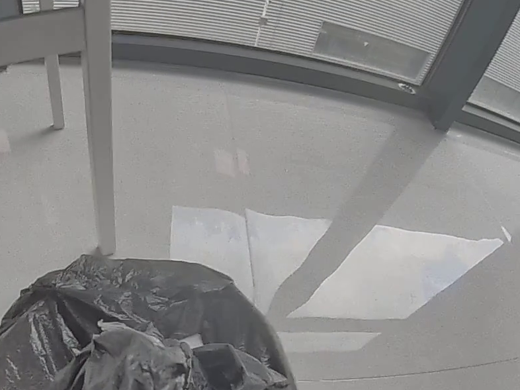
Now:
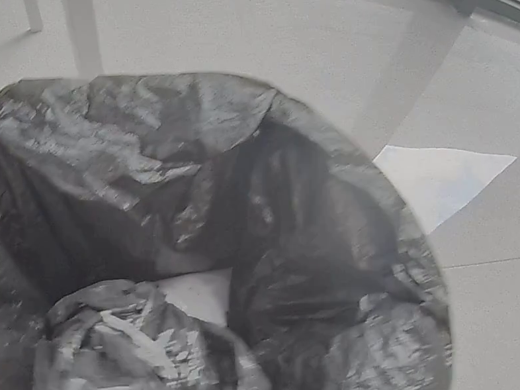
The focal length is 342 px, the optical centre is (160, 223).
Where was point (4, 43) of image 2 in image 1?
[29, 135]
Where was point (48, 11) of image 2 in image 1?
[70, 109]
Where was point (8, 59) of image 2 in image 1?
[33, 152]
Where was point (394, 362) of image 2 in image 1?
out of view
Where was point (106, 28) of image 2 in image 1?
[119, 136]
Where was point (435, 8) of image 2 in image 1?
[413, 127]
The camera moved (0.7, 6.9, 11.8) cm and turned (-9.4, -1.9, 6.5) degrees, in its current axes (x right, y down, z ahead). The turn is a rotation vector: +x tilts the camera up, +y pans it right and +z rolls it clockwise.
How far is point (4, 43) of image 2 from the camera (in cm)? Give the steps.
Same point in image 1: (29, 135)
Lens distortion: too large to triangulate
Depth ≈ 60.5 cm
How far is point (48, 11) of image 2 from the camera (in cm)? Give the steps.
Same point in image 1: (70, 109)
Lens distortion: too large to triangulate
Depth ≈ 65.5 cm
